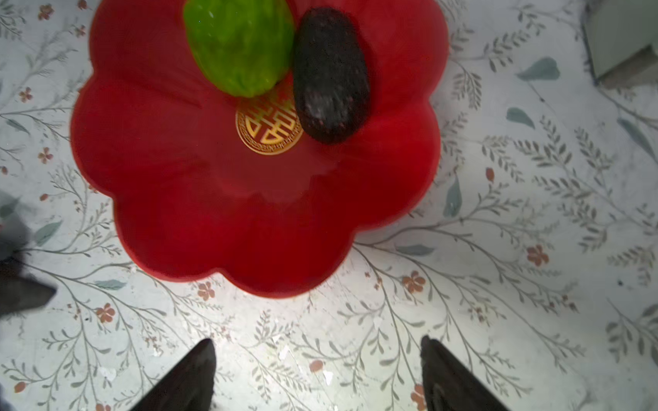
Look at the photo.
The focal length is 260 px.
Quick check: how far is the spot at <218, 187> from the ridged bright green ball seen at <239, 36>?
A string stretched from the spot at <218, 187> to the ridged bright green ball seen at <239, 36> would measure 10.5 cm.
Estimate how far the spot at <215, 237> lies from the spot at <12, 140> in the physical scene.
The spot at <12, 140> and the spot at <215, 237> sit about 23.3 cm from each other.
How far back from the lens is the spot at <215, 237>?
The depth at the spot at <215, 237> is 18.2 cm.
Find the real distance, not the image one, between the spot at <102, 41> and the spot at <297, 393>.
The 3D distance between the spot at <102, 41> and the spot at <297, 393> comes to 28.2 cm.
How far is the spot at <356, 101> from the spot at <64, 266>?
distance from the spot at <356, 101> to the spot at <64, 266> is roughly 27.4 cm
